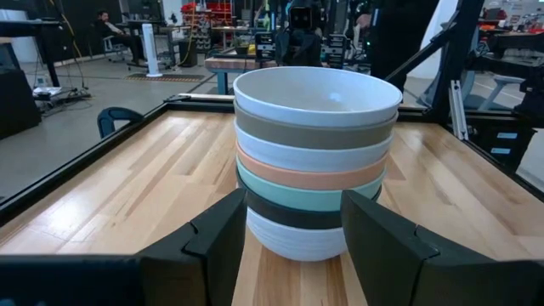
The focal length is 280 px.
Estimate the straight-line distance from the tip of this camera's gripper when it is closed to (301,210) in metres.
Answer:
0.105

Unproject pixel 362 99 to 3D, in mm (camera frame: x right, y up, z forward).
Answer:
(93, 59, 289)

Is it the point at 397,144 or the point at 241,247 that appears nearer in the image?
the point at 241,247

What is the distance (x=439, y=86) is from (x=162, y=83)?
4.529 metres

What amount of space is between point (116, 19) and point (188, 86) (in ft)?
6.620

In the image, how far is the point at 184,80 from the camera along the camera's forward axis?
15.732ft

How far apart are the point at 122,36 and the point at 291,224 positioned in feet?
19.114

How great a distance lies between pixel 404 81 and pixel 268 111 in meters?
0.634

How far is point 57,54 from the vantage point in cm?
382.0

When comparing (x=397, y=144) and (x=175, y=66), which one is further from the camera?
(x=175, y=66)

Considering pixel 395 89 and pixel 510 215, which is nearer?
pixel 395 89

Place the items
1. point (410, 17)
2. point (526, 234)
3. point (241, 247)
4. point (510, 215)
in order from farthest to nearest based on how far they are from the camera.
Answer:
1. point (410, 17)
2. point (510, 215)
3. point (526, 234)
4. point (241, 247)

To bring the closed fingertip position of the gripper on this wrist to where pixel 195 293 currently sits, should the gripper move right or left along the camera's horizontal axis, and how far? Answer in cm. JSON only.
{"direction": "left", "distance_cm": 2.7}

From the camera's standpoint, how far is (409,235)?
67mm

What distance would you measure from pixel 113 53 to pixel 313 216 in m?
6.616

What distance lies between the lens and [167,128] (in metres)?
0.645

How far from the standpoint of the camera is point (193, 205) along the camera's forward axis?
38.5 cm

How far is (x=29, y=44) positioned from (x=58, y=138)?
212.0 cm

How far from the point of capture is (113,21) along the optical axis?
15.989ft

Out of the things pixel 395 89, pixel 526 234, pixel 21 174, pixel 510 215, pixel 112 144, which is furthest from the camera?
pixel 21 174

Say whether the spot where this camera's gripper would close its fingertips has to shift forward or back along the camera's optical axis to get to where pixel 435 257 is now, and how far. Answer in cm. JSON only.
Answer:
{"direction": "back", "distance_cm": 5.3}

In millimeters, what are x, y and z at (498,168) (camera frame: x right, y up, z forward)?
(416, -25, 504)

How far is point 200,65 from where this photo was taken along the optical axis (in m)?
5.599

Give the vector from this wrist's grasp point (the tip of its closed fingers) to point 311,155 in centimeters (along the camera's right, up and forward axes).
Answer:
(1.6, 1.9, 8.5)

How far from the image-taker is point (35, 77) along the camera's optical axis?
12.338ft

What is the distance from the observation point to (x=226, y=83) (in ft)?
6.185

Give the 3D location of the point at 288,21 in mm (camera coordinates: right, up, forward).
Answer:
(29, 260, 533)
